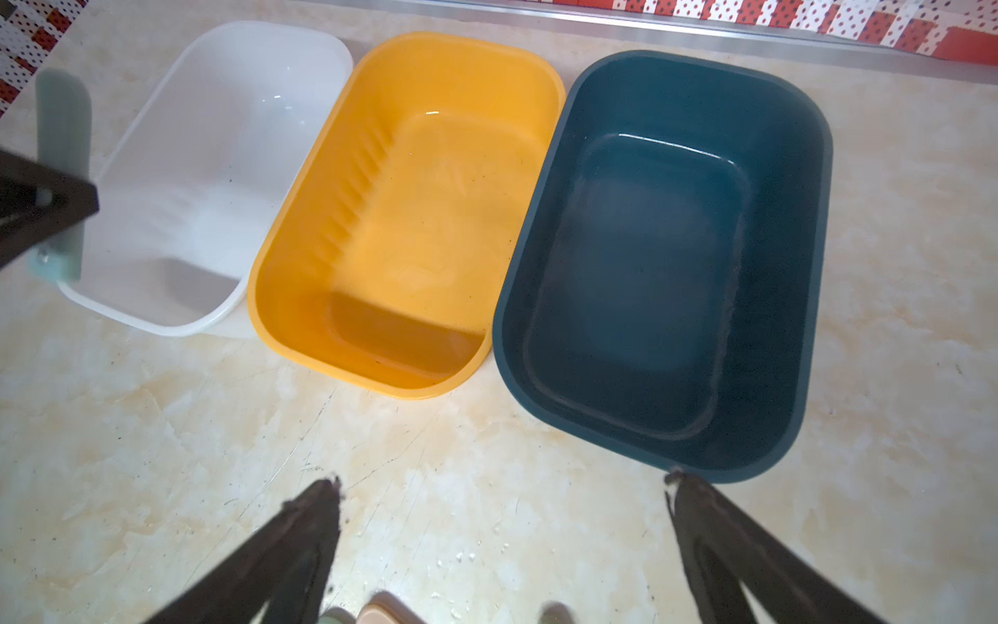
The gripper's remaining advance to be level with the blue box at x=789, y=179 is 7.6in.
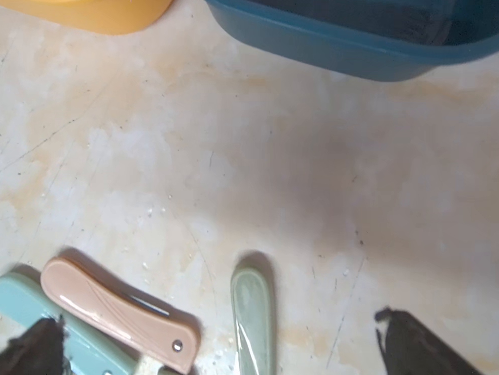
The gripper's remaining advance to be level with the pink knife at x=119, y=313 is 2.8in.
